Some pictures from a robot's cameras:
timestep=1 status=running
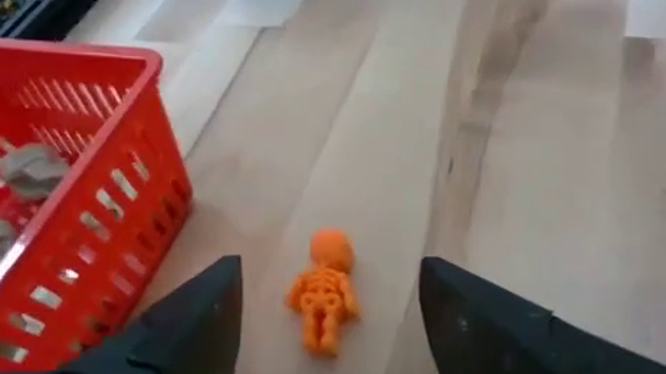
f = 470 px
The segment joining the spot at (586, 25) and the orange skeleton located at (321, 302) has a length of 14.0 centimeters.
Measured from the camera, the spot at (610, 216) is 13.4 centimeters away.
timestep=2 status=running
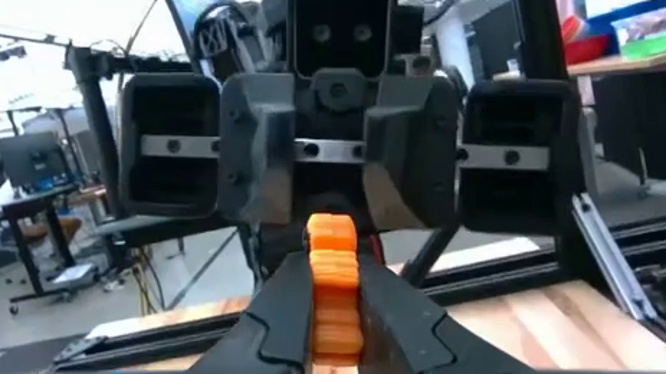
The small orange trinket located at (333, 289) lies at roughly 9.2 centimeters from the camera.
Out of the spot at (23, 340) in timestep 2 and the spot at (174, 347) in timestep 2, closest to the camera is the spot at (174, 347) in timestep 2.
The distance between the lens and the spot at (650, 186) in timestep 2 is 323.2 centimeters.
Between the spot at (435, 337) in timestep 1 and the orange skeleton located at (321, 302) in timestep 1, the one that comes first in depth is the spot at (435, 337) in timestep 1.
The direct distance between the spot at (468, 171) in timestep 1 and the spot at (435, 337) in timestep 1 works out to 6.7 centimeters.
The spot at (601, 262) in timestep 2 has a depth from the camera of 54.1 centimeters.
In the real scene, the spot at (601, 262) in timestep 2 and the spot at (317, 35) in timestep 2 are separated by 47.3 centimeters, point to point.
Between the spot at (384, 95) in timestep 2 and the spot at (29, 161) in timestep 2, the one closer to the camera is the spot at (384, 95) in timestep 2.
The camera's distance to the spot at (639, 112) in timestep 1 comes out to 15.2 centimeters.
